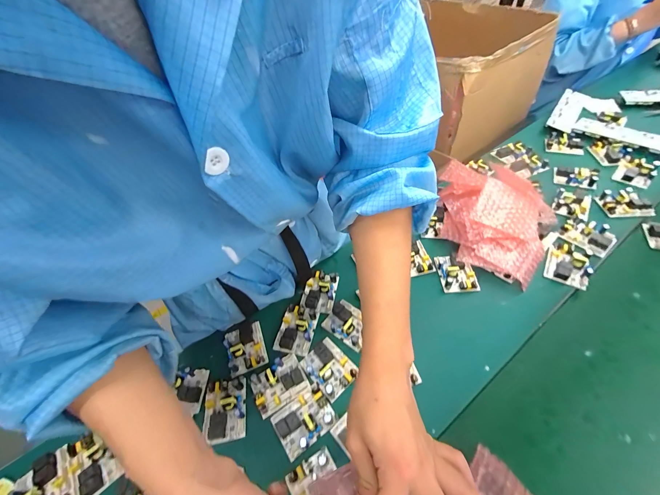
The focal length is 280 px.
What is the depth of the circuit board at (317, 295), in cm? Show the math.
Opposite edges: (323, 271), (314, 313)
True size ≈ 8.0 cm
Apparent size = √((323 - 314)² + (313 - 271)²) = 43 px
Distance from the camera = focal length × true size / apparent size = 280 × 8.0 / 43 = 52.1 cm
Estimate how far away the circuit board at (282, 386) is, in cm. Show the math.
Opposite edges: (254, 400), (302, 368)
True size ≈ 8.8 cm
Apparent size = √((302 - 254)² + (400 - 368)²) = 58 px
Distance from the camera = focal length × true size / apparent size = 280 × 8.8 / 58 = 42.5 cm
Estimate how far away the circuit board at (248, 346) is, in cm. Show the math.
Opposite edges: (240, 325), (251, 371)
True size ≈ 7.9 cm
Apparent size = √((251 - 240)² + (371 - 325)²) = 47 px
Distance from the camera = focal length × true size / apparent size = 280 × 7.9 / 47 = 47.1 cm
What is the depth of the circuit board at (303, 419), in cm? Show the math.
Opposite edges: (280, 441), (330, 402)
True size ≈ 8.9 cm
Apparent size = √((330 - 280)² + (441 - 402)²) = 63 px
Distance from the camera = focal length × true size / apparent size = 280 × 8.9 / 63 = 39.6 cm
